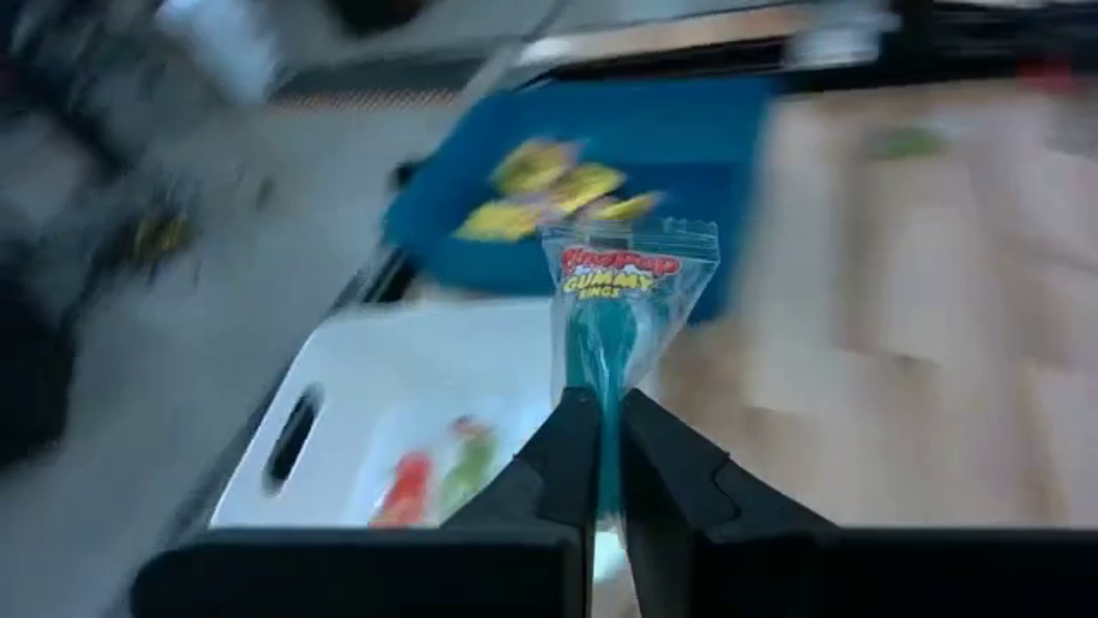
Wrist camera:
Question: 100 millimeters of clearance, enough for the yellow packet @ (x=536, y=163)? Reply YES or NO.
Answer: YES

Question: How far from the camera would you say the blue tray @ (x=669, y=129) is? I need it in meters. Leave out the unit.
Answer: 0.455

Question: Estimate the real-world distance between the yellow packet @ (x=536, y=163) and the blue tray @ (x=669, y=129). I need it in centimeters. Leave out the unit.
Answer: 11.7

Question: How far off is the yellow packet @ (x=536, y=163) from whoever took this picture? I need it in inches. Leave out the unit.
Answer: 19.1

